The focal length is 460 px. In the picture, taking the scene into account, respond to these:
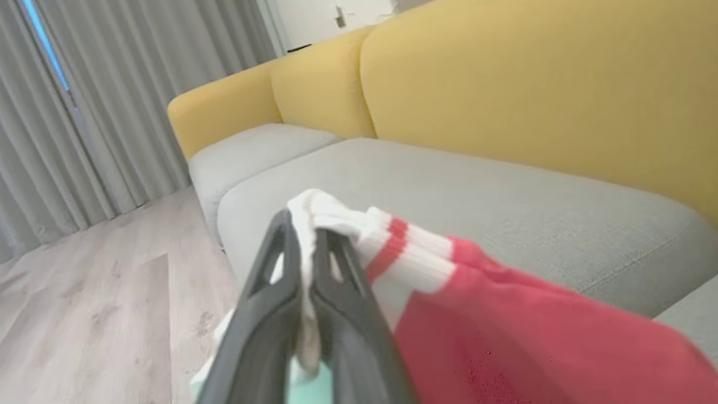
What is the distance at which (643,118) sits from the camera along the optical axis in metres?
0.69

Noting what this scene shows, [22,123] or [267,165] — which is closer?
[267,165]

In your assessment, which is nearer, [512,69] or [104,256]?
[512,69]

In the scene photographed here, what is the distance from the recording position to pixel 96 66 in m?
2.92

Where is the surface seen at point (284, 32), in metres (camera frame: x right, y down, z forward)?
(-0.488, -1.120, 2.968)

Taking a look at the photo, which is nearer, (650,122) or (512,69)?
(650,122)

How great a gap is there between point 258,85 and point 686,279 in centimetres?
228.0

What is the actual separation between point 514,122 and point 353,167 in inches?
14.82

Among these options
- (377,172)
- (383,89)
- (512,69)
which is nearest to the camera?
(512,69)

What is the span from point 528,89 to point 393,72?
51.9cm

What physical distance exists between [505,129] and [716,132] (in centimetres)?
38.4

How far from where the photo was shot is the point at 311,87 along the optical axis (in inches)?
75.61

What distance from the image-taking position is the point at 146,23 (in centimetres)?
299.1

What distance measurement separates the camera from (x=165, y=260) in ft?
6.45

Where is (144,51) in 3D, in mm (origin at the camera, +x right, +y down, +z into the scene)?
(-1493, -1052, 3016)

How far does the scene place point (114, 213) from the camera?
3.13 meters

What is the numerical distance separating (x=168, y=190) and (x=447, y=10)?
2726 mm

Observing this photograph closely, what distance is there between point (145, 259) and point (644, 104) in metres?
2.01

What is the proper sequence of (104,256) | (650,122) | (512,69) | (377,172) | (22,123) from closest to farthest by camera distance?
(650,122), (512,69), (377,172), (104,256), (22,123)

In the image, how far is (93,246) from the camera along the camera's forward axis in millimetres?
2543

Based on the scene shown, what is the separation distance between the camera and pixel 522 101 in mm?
893

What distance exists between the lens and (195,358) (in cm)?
121.1

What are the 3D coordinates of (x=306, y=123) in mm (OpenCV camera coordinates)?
(-249, -371, 2158)
